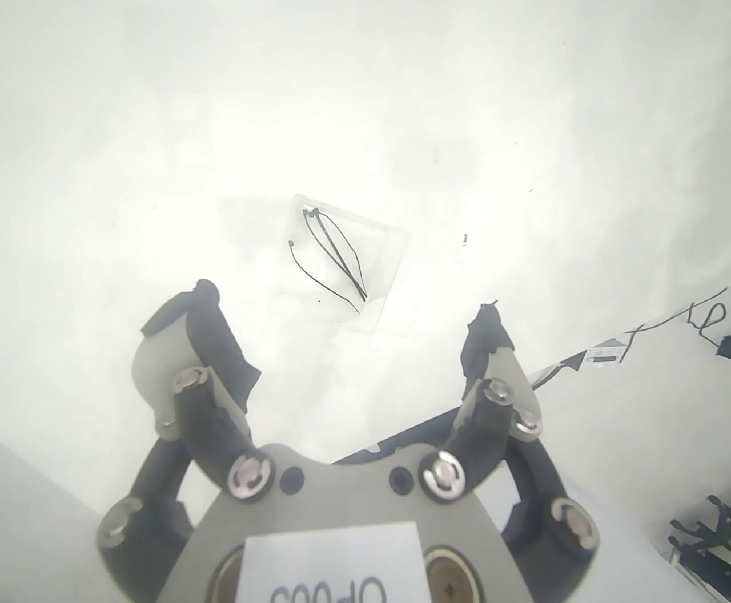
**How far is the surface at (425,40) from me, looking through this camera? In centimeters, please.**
19.4 cm

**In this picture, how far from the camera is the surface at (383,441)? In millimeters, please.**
326 mm

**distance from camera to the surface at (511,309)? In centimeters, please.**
29.4 cm

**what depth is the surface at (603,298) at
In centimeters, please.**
31.4 cm

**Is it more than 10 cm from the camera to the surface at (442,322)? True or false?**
true

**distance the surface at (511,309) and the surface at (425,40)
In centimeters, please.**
26.5 cm

